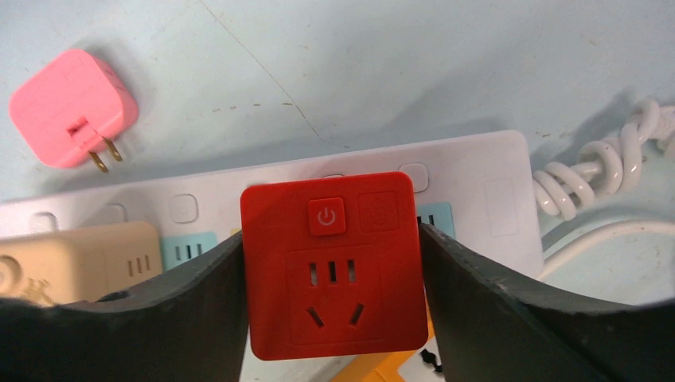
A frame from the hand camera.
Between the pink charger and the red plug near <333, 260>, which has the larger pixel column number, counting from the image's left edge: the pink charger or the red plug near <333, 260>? The red plug
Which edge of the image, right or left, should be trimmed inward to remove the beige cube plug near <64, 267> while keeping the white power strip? Left
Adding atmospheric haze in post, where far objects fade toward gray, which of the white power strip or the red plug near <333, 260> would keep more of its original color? The red plug
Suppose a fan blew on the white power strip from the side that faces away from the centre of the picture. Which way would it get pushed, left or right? Left
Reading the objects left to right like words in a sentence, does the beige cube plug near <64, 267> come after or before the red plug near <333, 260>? Before
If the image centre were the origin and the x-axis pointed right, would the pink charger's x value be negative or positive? Negative
